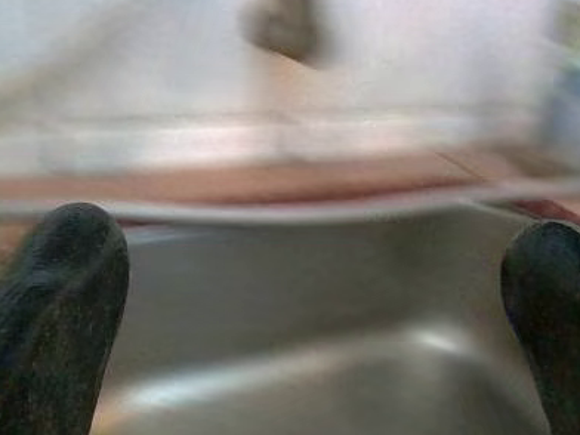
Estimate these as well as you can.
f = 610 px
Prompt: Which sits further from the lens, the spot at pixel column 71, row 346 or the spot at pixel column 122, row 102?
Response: The spot at pixel column 122, row 102 is further away.

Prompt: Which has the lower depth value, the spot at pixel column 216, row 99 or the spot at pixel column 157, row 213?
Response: The spot at pixel column 157, row 213 is closest.

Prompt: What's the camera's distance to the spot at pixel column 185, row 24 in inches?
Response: That's 17.3 in.

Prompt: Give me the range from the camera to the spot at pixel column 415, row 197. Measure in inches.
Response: 19.0 in from the camera.

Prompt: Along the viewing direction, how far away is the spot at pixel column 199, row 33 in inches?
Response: The camera is 17.6 in from the spot at pixel column 199, row 33.

